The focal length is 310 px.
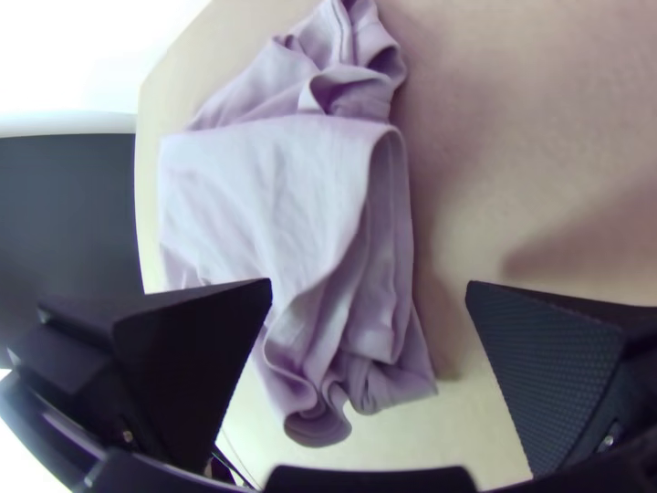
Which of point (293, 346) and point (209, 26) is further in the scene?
point (209, 26)

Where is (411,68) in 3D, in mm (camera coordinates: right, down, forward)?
(36, -81, 122)

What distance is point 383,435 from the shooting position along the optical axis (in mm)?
176

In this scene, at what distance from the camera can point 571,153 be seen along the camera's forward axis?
83mm

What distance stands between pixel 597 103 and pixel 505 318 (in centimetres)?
8.3

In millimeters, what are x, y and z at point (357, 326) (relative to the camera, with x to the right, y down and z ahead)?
(11, 32, 122)

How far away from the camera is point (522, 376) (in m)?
0.067

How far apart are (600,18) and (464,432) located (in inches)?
7.88

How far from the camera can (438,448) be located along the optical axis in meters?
0.147

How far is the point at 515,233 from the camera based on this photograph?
0.343 feet

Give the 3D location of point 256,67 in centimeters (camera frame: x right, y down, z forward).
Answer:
(-4.1, -9.4, 14.5)

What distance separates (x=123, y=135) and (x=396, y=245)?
1710 mm

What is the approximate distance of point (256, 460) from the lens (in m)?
0.375

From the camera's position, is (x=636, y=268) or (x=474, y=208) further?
(x=474, y=208)

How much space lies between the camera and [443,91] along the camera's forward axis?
0.374 ft

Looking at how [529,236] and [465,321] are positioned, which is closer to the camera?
[529,236]

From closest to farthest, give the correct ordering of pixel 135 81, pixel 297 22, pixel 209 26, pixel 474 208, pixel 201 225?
1. pixel 474 208
2. pixel 297 22
3. pixel 201 225
4. pixel 209 26
5. pixel 135 81

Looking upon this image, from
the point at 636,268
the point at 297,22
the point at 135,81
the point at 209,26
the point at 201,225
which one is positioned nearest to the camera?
the point at 636,268

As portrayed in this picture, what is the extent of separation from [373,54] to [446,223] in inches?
3.24

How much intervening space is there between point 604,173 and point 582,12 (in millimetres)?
65

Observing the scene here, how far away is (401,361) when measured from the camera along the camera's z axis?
138 mm

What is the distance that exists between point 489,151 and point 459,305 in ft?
0.219

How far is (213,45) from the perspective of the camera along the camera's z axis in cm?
26.7
